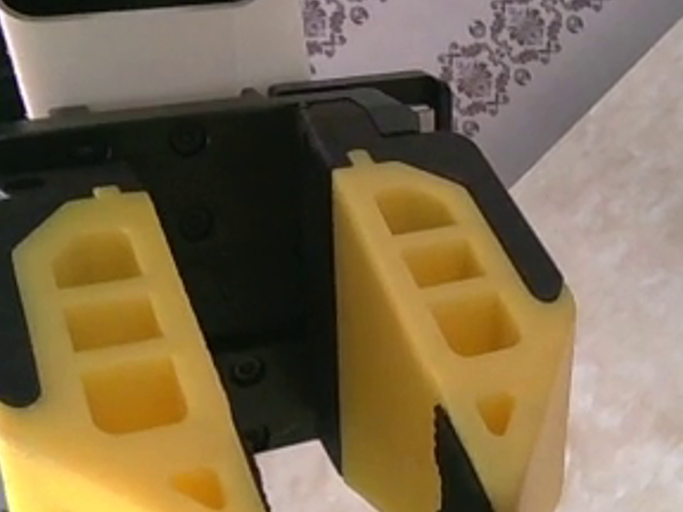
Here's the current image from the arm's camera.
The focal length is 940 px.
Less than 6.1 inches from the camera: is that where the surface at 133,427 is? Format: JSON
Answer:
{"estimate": true}
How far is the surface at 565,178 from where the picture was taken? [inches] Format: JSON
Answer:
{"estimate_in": 27.1}
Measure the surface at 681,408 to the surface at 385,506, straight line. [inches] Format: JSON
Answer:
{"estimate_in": 13.5}
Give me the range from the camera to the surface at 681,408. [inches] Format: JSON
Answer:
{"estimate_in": 17.6}
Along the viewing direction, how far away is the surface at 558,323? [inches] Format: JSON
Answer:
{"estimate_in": 4.9}
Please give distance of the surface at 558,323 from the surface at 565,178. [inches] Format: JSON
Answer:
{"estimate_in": 23.0}
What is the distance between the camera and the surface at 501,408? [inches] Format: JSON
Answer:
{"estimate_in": 4.5}
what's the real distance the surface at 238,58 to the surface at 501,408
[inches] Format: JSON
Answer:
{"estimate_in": 3.2}
